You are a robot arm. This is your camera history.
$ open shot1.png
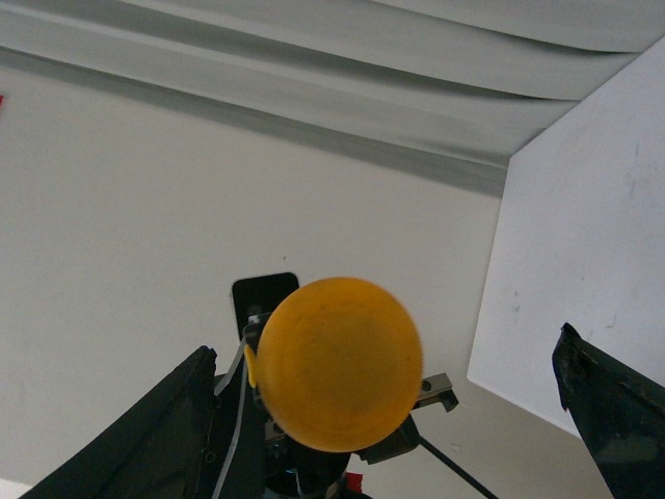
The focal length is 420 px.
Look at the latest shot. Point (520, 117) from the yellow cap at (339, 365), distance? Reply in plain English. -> They're about 28.8 inches apart.
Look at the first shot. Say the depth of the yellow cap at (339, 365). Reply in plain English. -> 3.4 inches from the camera.
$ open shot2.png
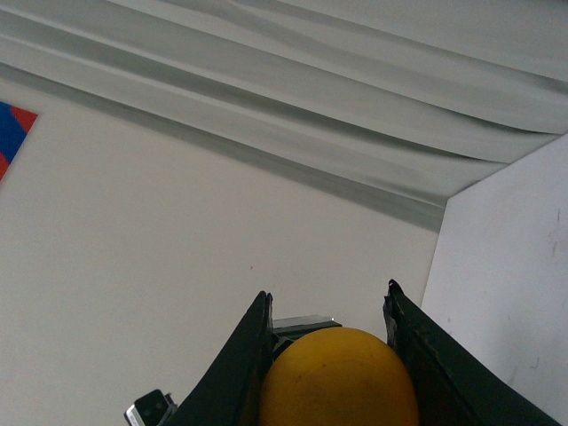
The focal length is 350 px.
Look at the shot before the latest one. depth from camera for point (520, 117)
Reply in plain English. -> It's roughly 27.4 inches from the lens.
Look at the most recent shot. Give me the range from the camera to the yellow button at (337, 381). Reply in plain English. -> Roughly 2.9 inches.
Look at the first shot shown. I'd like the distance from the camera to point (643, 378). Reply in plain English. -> Estimated at 3.1 inches.
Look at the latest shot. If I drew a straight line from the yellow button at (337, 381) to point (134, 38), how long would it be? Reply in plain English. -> About 25.7 inches, straight-line.
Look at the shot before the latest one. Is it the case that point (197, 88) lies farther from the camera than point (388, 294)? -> Yes
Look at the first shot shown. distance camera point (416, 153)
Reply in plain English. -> Close to 34.1 inches.
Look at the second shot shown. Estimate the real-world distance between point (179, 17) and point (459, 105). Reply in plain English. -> Around 16.4 inches.
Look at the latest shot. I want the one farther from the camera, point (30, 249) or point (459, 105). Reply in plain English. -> Point (30, 249) sits farther back.
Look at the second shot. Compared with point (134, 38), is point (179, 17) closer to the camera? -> Yes
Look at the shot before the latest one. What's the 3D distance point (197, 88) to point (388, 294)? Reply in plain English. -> I get 32.1 inches.
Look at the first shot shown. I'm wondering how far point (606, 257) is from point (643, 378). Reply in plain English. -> They're about 19.9 inches apart.
